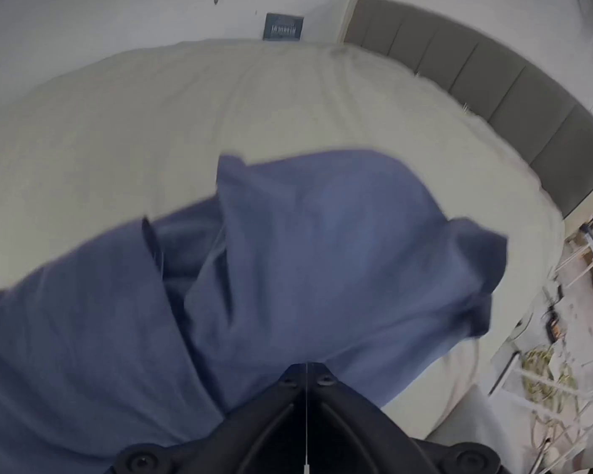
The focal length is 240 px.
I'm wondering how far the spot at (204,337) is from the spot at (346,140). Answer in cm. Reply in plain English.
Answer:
The Euclidean distance from the spot at (346,140) to the spot at (204,337) measures 26.4 cm.
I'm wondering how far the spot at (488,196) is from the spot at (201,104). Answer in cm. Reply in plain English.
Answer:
The Euclidean distance from the spot at (201,104) to the spot at (488,196) measures 45.4 cm.
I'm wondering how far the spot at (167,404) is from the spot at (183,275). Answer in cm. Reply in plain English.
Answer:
The Euclidean distance from the spot at (183,275) to the spot at (167,404) measures 8.3 cm.
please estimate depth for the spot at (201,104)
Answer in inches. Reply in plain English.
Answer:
Looking through the camera, the spot at (201,104) is about 10.8 in away.
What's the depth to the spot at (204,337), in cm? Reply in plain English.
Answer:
The spot at (204,337) has a depth from the camera of 12.2 cm.
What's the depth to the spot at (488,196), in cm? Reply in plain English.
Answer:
The spot at (488,196) has a depth from the camera of 31.1 cm.
